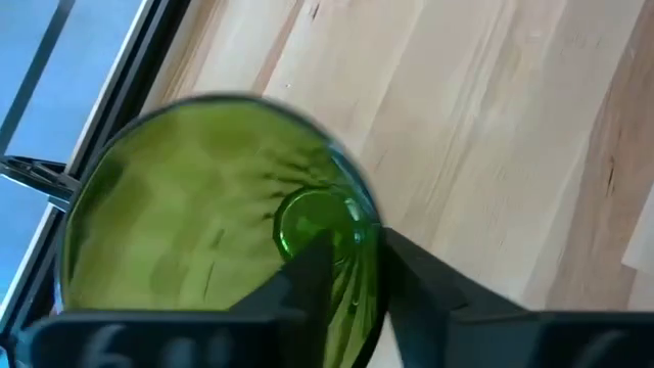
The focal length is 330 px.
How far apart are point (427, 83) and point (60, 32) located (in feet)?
5.804

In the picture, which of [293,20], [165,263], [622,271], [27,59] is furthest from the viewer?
[27,59]

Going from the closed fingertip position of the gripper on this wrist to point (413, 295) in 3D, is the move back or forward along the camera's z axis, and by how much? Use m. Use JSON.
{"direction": "back", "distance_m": 0.037}

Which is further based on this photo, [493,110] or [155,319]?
[493,110]

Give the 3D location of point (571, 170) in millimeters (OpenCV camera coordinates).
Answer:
(161, -11, 218)

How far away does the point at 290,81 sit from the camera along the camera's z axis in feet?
0.845

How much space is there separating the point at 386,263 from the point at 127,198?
0.086 metres

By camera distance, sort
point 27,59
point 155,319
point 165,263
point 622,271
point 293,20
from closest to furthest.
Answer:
point 155,319 < point 165,263 < point 622,271 < point 293,20 < point 27,59

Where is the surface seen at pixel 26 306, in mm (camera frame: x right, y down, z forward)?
(-240, 94, 259)

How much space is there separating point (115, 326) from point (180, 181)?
8.6cm

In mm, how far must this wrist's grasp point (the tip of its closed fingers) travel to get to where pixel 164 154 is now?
72

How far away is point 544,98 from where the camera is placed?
0.738 feet

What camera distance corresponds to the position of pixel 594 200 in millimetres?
214

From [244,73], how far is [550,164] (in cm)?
23.4

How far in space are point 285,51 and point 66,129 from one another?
150.7 centimetres

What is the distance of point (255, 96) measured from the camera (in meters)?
0.260

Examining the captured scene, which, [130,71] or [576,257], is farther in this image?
[130,71]

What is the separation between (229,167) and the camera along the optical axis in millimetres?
116

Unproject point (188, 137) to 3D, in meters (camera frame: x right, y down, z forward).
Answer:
(-0.047, -0.017, 0.111)

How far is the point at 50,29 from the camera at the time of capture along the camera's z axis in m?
1.389

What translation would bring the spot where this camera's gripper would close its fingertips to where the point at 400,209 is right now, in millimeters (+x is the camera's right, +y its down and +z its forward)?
(40, -3, 125)

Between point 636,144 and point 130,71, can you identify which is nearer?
point 636,144

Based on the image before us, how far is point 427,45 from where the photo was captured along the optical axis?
24.2 cm

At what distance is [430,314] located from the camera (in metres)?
0.064

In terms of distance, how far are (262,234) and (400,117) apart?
0.156 meters

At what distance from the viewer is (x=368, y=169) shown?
0.241 meters

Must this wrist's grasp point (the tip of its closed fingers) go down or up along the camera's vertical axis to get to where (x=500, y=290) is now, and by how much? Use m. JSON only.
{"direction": "down", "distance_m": 0.050}
